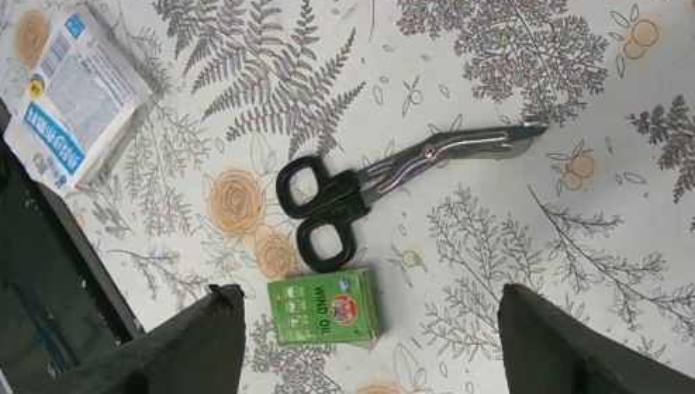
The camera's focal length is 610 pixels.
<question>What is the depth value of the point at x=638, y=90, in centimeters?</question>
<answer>25.2 centimeters</answer>
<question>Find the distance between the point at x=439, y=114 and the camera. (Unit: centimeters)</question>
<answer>29.5 centimeters</answer>
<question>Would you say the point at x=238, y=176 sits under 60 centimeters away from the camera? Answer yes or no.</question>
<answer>yes</answer>
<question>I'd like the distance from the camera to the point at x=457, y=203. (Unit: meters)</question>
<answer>0.292 meters</answer>
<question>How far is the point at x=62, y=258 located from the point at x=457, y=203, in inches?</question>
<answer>11.5 inches</answer>
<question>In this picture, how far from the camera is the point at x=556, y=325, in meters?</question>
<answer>0.109 meters</answer>
